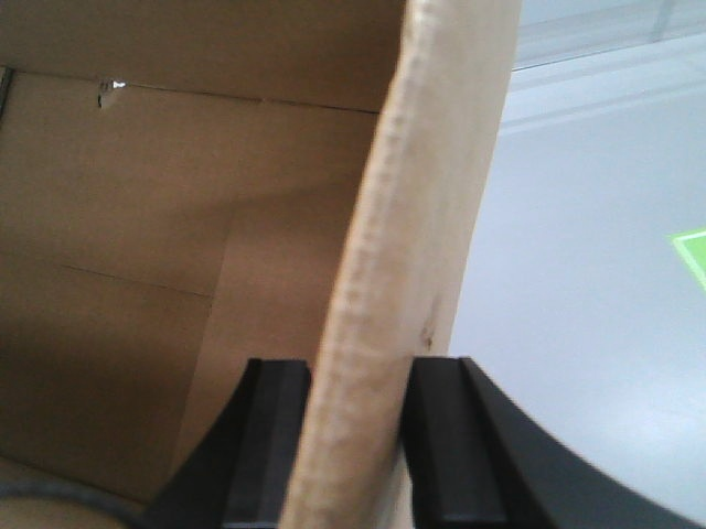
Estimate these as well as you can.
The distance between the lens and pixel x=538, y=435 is 8.0 cm.
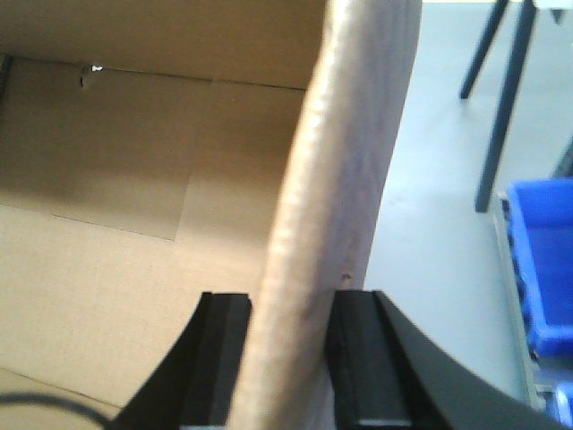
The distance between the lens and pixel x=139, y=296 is 33.4 cm.
